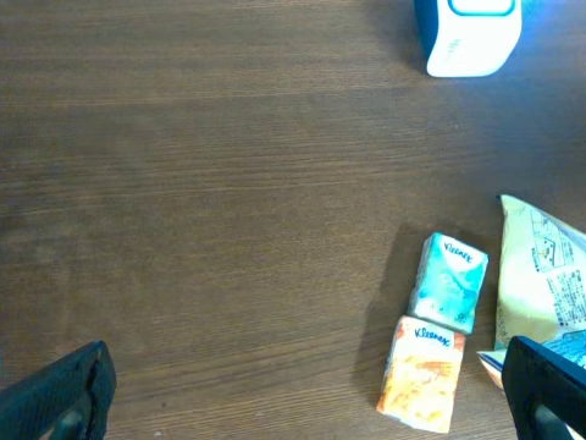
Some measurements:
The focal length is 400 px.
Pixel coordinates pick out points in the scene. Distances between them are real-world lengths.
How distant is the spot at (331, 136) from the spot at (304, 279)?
About 149 millimeters.
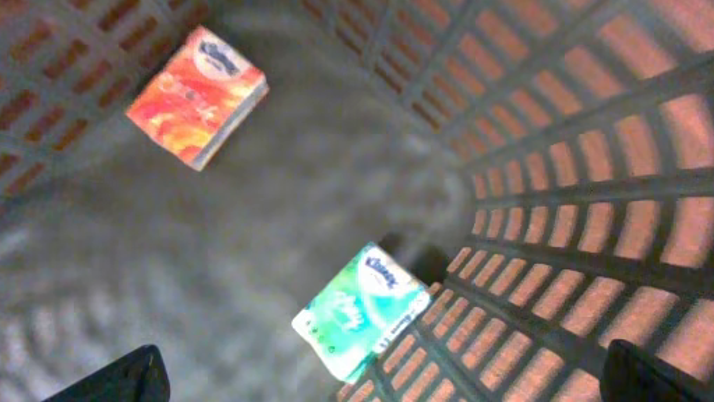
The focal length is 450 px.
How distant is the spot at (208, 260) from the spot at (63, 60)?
About 139 millimeters.
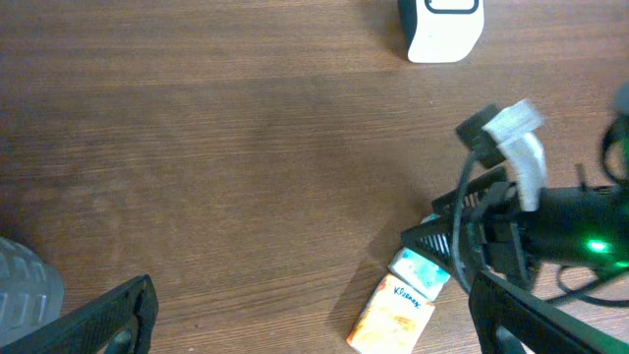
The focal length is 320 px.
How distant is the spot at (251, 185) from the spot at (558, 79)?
About 472 millimeters.
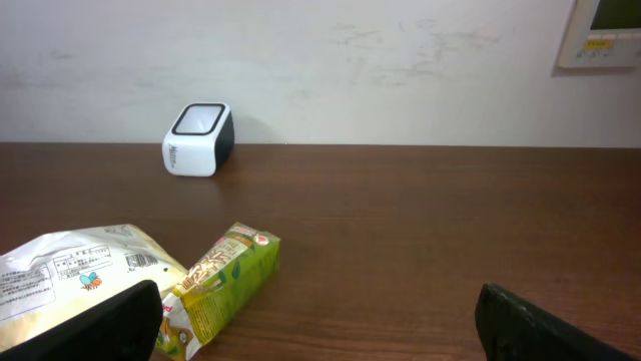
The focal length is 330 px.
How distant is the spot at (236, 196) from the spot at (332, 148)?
About 217 millimeters.
